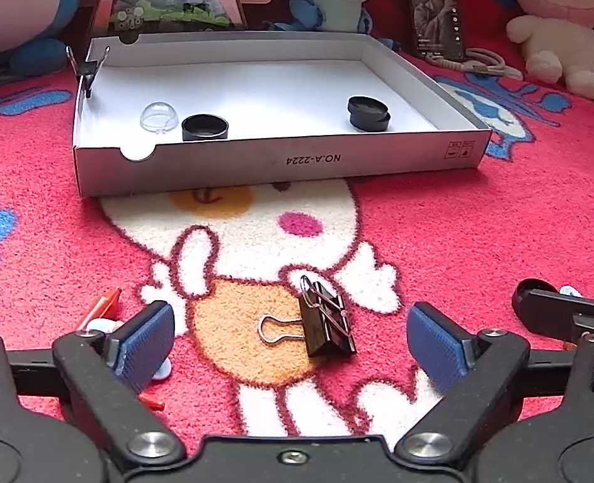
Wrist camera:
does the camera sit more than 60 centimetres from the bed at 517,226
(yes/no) No.
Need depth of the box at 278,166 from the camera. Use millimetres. 293 millimetres.
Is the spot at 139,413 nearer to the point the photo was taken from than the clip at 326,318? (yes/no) Yes.
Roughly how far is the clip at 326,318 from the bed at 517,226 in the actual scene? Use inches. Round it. 7 inches.
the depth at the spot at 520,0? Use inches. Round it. 23 inches.
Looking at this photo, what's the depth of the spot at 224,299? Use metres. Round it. 0.22 metres.
